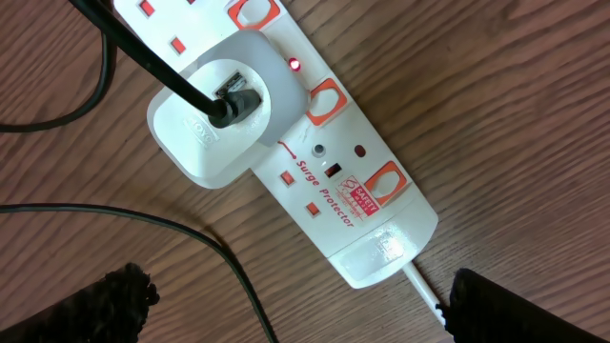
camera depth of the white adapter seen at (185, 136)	13 cm.
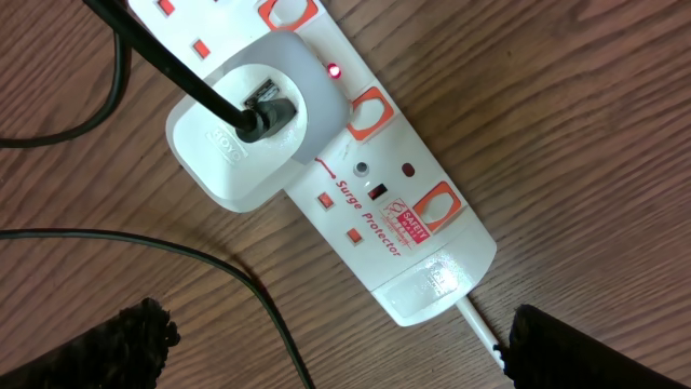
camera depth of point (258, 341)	22 cm.
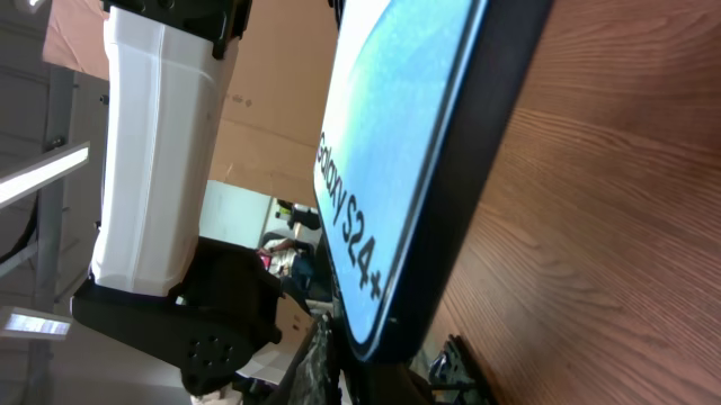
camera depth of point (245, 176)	92 cm.
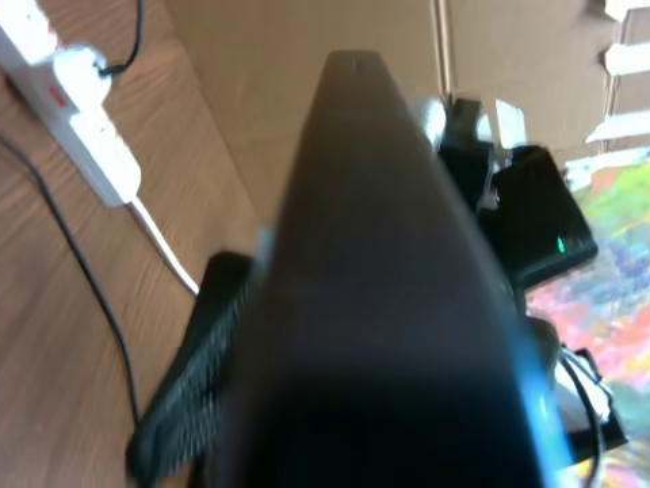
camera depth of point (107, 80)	42 cm.
